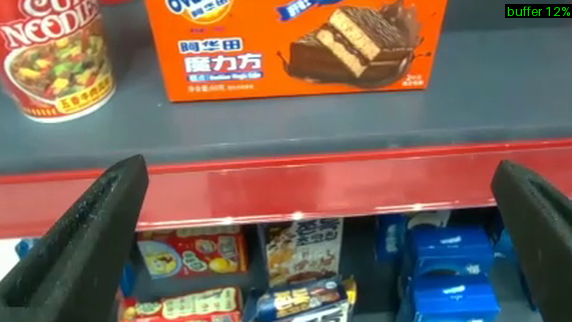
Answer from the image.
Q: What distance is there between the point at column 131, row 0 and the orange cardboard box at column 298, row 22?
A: ~220 millimeters
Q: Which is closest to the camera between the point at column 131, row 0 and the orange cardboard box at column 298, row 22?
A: the orange cardboard box at column 298, row 22
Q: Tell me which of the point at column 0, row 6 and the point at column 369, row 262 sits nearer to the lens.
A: the point at column 0, row 6
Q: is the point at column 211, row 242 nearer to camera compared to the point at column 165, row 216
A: no
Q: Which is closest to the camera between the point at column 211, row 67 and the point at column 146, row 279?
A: the point at column 211, row 67
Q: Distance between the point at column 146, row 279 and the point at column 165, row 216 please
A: ~436 millimeters
